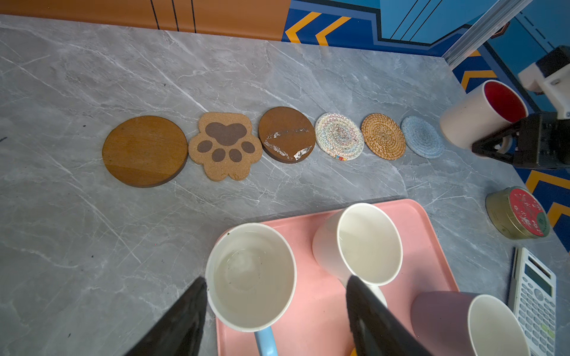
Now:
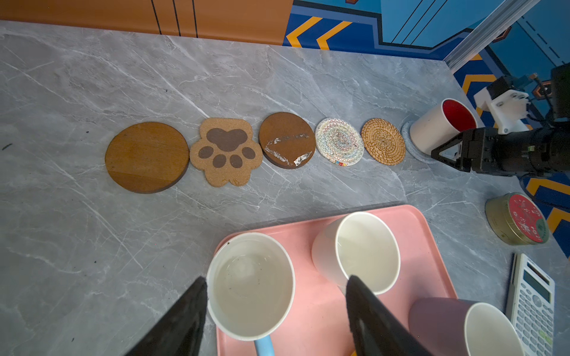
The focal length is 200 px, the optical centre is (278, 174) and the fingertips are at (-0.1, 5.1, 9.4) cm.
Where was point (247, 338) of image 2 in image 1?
[247, 329]
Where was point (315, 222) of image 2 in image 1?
[315, 216]
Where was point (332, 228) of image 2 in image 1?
[333, 221]
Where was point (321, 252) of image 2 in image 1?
[322, 245]
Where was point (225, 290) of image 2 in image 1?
[225, 284]
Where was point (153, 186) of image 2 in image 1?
[151, 180]
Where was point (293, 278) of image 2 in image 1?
[295, 271]
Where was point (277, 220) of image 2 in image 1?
[277, 214]
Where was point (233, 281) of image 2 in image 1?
[233, 275]
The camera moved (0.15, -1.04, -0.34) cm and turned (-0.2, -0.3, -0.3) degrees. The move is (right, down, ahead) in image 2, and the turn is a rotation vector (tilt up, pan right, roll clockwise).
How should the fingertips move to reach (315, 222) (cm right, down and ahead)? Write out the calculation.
Same point in image 1: (315, 216)
Lens distortion: small
Without the rotation = (315, 216) rotated by (0.2, 0.3, 0.3) degrees = (316, 216)
Parallax in y = 216 - 222 = -6 px, too small to triangulate
Estimated depth ≈ 32.5 cm
Right of the camera ≈ 6.0 cm
Down from the camera ≈ 7.2 cm
From the fingertips = (right, down, depth) - fingertips = (6.0, 7.2, 32.5) - (-0.1, 5.1, 9.4) = (6.1, 2.1, 23.1) cm
Between the fingers? no
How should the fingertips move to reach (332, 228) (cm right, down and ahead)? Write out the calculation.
Same point in image 1: (333, 221)
Lens distortion: small
Without the rotation = (333, 221) rotated by (0.2, 0.3, 0.3) degrees = (334, 221)
Parallax in y = 221 - 228 = -7 px, too small to triangulate
Estimated depth ≈ 24.6 cm
Right of the camera ≈ 6.6 cm
Down from the camera ≈ 6.3 cm
From the fingertips = (right, down, depth) - fingertips = (6.6, 6.3, 24.6) - (-0.1, 5.1, 9.4) = (6.7, 1.2, 15.2) cm
Between the fingers? no
